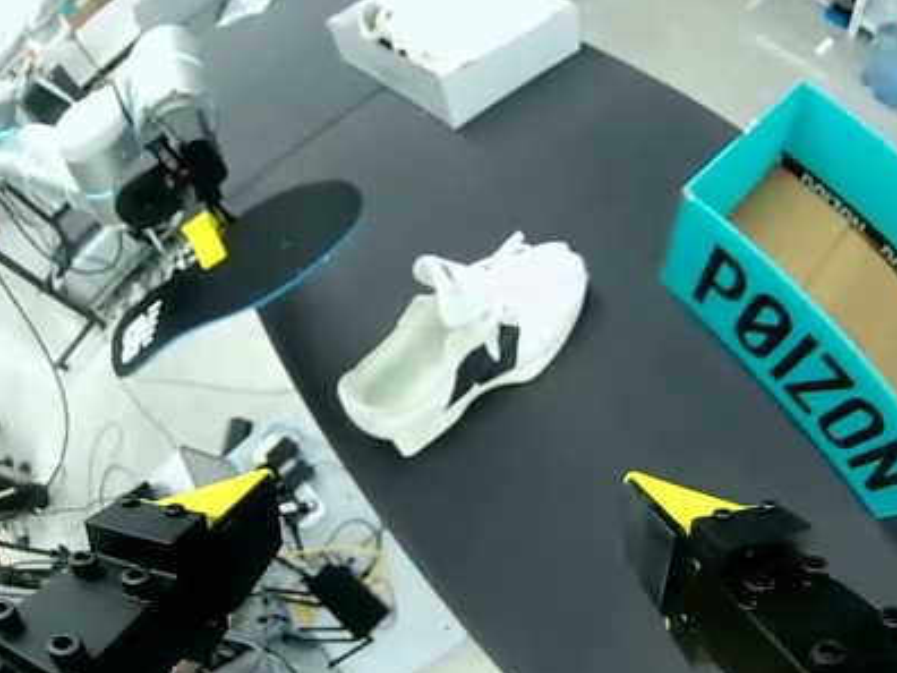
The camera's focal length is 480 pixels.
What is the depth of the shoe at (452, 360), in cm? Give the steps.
Physical size ≈ 24.4 cm
Edges: (397, 447), (527, 245)
Size in pixels = √((527 − 397)² + (447 − 245)²) = 240 px
Distance from the camera = focal length × physical size ÷ size in pixels = 480 × 24.4 ÷ 240 = 48.8 cm
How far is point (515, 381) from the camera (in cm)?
50.9
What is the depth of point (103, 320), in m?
1.80
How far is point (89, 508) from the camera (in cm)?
142.2
